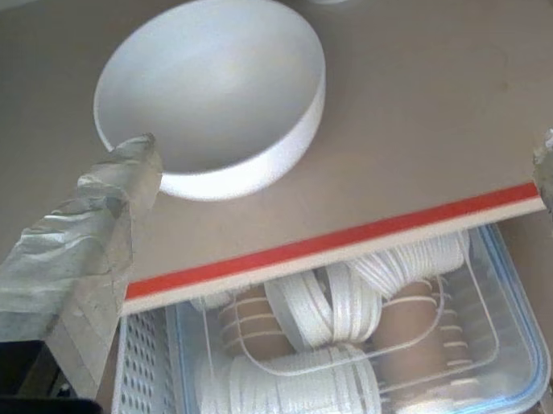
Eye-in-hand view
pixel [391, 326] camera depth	18.8 inches
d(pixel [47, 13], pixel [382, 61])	10.7 inches
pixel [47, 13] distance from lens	16.2 inches
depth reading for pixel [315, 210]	11.0 inches
